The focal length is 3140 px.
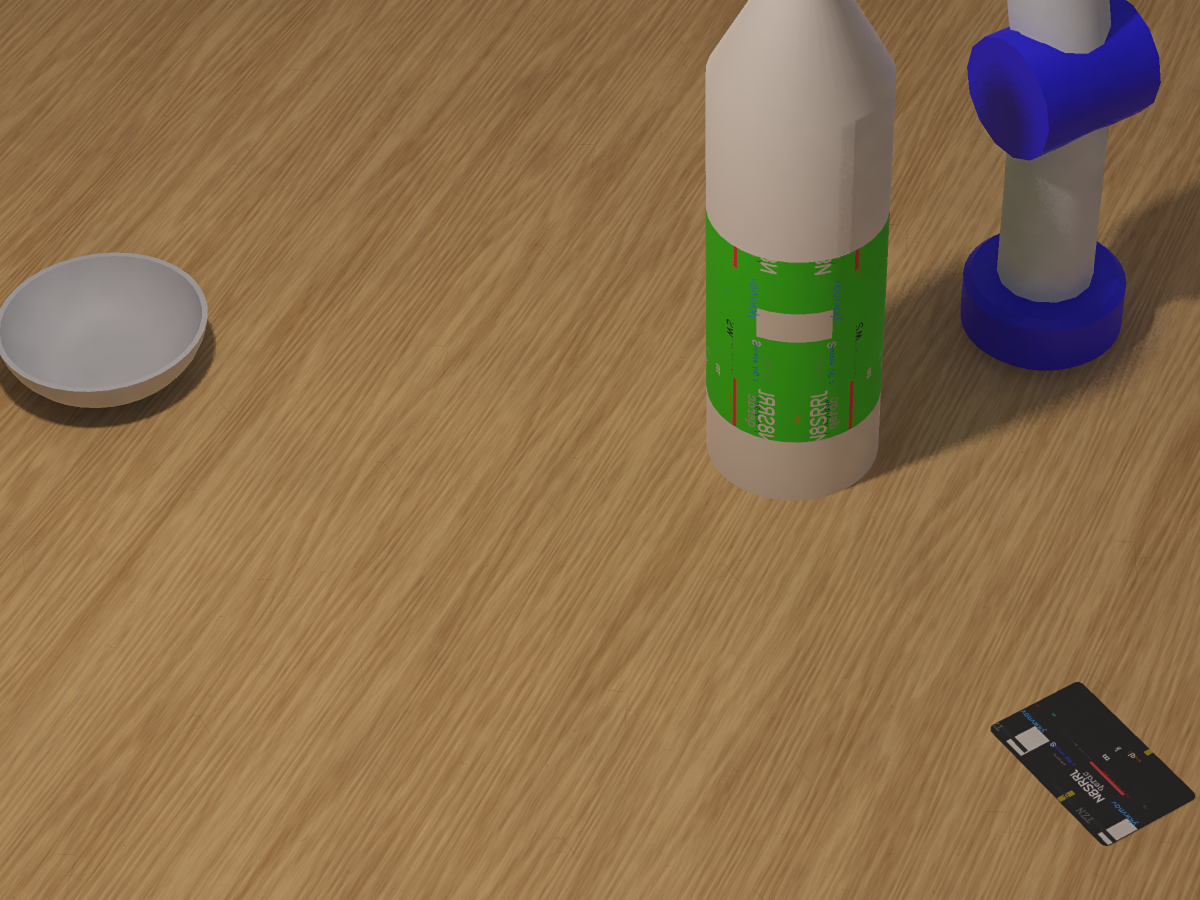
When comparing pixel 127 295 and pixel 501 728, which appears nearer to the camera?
pixel 501 728

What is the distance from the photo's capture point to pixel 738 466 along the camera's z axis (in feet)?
5.168

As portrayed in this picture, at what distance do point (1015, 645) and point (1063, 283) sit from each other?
22.0cm

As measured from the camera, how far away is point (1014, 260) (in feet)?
5.320

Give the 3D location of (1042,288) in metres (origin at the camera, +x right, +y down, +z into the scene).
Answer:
(0.229, -0.083, 1.624)

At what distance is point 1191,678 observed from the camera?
1.482 meters

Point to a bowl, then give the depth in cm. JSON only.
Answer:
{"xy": [102, 328], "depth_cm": 168.0}

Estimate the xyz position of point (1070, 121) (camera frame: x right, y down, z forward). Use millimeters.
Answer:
(229, -160, 1531)

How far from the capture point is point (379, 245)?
173.2 centimetres

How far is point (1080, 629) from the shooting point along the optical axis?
1.507 metres

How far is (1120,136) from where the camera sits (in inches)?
70.36

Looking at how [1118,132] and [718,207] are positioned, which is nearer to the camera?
[718,207]

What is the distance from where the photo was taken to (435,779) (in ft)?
4.750

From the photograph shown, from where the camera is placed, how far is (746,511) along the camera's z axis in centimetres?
157.2

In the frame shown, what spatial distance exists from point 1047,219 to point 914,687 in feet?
0.872

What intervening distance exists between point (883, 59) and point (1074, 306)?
0.246 meters

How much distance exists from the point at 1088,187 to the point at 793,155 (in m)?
0.222

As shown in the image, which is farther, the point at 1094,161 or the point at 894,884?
the point at 1094,161
